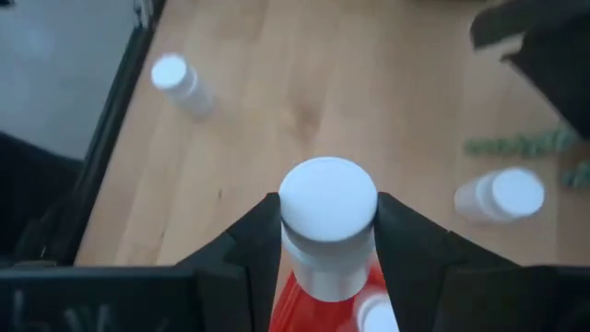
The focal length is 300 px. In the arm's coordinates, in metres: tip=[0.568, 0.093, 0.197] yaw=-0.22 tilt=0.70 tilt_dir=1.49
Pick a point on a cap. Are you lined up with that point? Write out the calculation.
Cap: pixel (328, 199)
Going straight down, the gripper lands at: (323, 217)
Error right in the image ~ 0.002 m
Error up in the image ~ 0.005 m
Image right, in the arm's axes = (cos(yaw), sin(yaw)) = (cos(-0.22), sin(-0.22)) = (0.976, -0.218)
Image up, in the arm's axes = (-sin(yaw), cos(yaw)) = (0.218, 0.976)
Move = error right * image right + error up * image up = 0.002 * (0.976, -0.218) + 0.005 * (0.218, 0.976) = (0.003, 0.004) m
Goal = tip + move = (0.568, 0.093) + (0.003, 0.004) = (0.571, 0.097) m
Length of the move = sqrt(0.003**2 + 0.004**2) = 0.005 m
Lined up (within 0.02 m)? 0.005 < 0.02, so yes
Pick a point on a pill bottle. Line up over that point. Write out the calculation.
Pill bottle: pixel (327, 221)
Going straight down, the gripper lands at: (323, 217)
Error right in the image ~ 0.002 m
Error up in the image ~ -0.003 m
Image right, in the arm's axes = (cos(yaw), sin(yaw)) = (cos(-0.22), sin(-0.22)) = (0.976, -0.218)
Image up, in the arm's axes = (-sin(yaw), cos(yaw)) = (0.218, 0.976)
Move = error right * image right + error up * image up = 0.002 * (0.976, -0.218) + (-0.003) * (0.218, 0.976) = (0.001, -0.003) m
Goal = tip + move = (0.568, 0.093) + (0.001, -0.003) = (0.569, 0.090) m
Length of the move = sqrt(0.001**2 + (-0.003)**2) = 0.003 m
Lined up already (within 0.02 m)? 0.003 < 0.02, so yes
